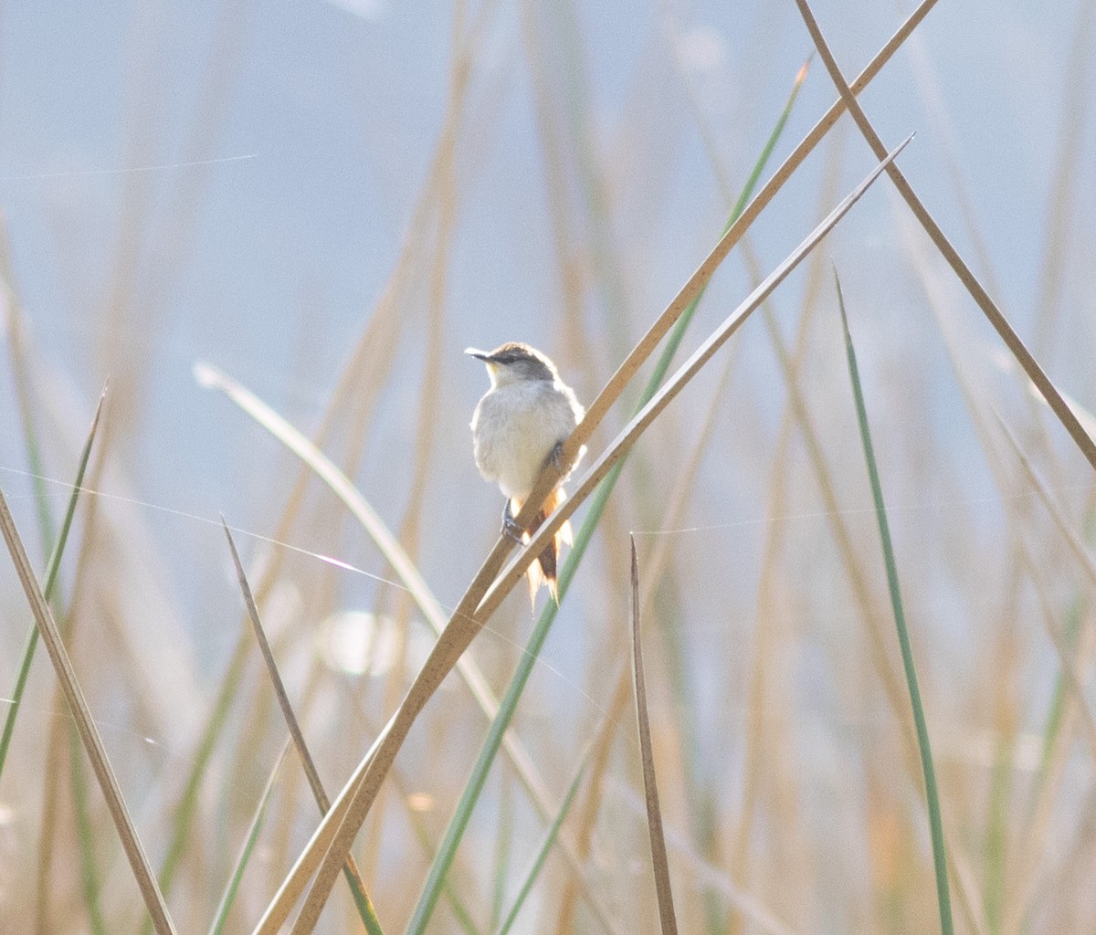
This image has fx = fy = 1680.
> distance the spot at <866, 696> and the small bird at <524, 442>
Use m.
0.325 m
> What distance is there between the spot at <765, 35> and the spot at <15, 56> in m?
0.404 m
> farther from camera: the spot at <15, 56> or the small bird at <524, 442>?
The spot at <15, 56>
